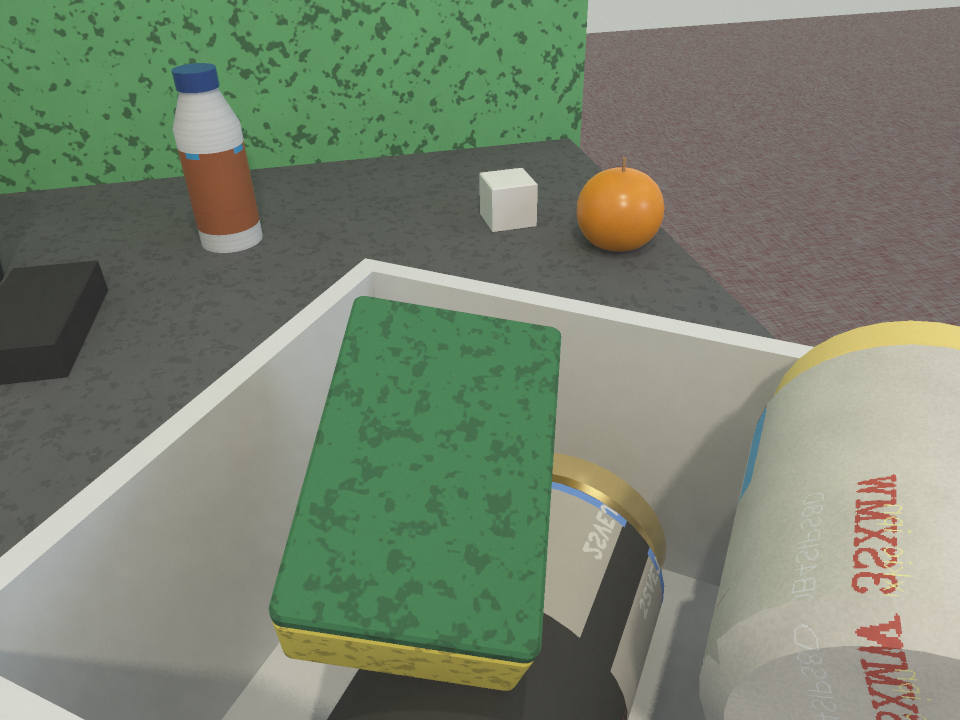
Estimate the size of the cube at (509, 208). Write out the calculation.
Physical span ≈ 4.7 cm
Opposite edges: (505, 170), (512, 229)
Apparent span = √((512 - 505)² + (229 - 170)²) = 59 px
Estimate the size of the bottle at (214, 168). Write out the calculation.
Physical span ≈ 13.6 cm
Opposite edges: (193, 63), (231, 251)
Apparent span = √((231 - 193)² + (251 - 63)²) = 192 px
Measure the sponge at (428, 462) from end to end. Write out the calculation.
Physical span ≈ 9.7 cm
Opposite edges: (397, 674), (452, 310)
Apparent span = √((452 - 397)² + (674 - 310)²) = 368 px
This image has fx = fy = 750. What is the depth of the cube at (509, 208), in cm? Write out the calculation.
Depth = focal length · physical span / apparent span = 750 · 4.7 / 59 = 59.7 cm
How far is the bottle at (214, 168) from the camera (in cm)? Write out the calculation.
Depth = focal length · physical span / apparent span = 750 · 13.6 / 192 = 53.1 cm
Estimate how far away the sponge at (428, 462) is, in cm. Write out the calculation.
Depth = focal length · physical span / apparent span = 750 · 9.7 / 368 = 19.8 cm
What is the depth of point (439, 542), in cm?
17.6
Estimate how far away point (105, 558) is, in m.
0.201
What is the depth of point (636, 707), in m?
0.270
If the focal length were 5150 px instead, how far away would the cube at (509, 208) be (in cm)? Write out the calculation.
Depth = focal length · physical span / apparent span = 5150 · 4.7 / 59 = 410.3 cm
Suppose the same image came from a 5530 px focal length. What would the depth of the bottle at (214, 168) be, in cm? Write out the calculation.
Depth = focal length · physical span / apparent span = 5530 · 13.6 / 192 = 391.7 cm
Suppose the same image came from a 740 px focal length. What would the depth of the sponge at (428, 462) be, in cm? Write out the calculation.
Depth = focal length · physical span / apparent span = 740 · 9.7 / 368 = 19.5 cm
